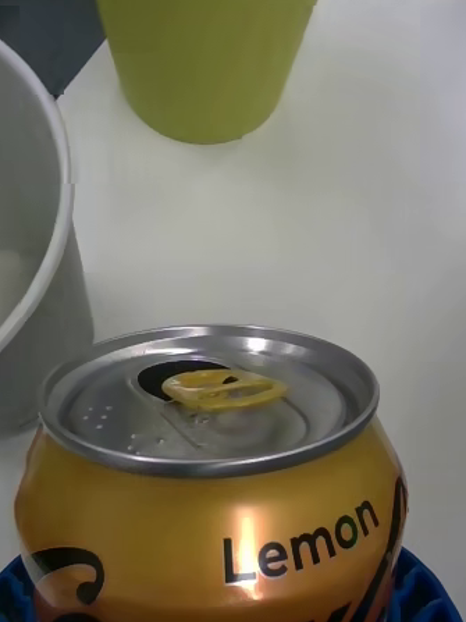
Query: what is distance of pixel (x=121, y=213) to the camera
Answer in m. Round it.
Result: 0.49 metres
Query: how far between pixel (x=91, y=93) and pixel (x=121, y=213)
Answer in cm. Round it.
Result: 13 centimetres
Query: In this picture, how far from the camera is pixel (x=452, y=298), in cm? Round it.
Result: 49 centimetres
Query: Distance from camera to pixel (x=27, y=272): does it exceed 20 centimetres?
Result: Yes
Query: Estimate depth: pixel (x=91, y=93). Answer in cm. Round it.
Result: 53 centimetres
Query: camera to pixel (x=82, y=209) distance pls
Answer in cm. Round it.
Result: 49 centimetres
